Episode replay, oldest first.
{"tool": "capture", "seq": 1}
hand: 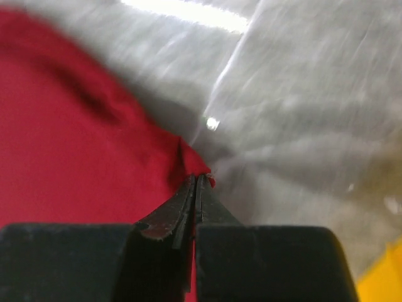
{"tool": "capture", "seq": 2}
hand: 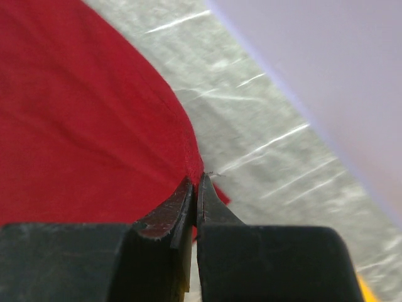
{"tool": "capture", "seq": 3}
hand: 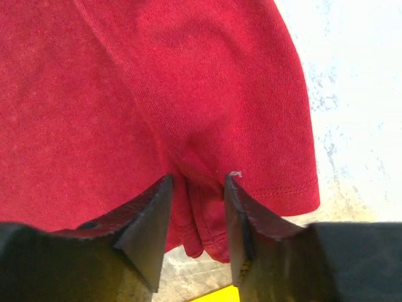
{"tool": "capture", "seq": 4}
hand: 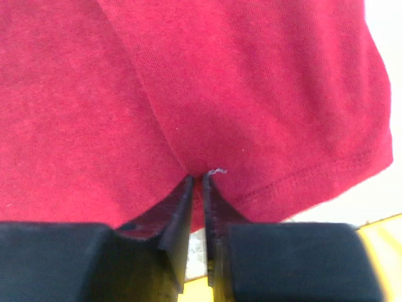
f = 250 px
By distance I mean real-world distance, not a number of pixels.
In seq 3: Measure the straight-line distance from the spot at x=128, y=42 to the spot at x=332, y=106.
Roughly 5.6 inches
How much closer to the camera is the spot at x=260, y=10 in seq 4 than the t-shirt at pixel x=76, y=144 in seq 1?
3.7 inches
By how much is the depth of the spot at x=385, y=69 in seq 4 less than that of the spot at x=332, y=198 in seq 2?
4.8 inches
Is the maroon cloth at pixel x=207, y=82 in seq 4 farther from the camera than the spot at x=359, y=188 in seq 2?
No
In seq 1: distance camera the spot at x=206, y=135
Roughly 6.7 inches
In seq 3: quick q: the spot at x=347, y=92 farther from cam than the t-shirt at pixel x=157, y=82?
Yes
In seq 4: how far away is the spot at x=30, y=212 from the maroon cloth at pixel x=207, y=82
Roughly 5.0 inches
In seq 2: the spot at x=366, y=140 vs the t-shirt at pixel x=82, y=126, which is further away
The spot at x=366, y=140
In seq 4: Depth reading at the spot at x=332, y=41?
Roughly 4.8 inches
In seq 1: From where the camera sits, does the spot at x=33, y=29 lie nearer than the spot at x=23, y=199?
Yes
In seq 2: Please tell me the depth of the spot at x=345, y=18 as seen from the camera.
Roughly 9.9 inches
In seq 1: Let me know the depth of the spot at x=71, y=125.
Roughly 7.7 inches
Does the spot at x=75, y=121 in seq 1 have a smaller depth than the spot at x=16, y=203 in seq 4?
No
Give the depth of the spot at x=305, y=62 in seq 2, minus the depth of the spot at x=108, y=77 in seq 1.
2.9 inches
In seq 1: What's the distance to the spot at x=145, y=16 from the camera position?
Roughly 6.0 inches
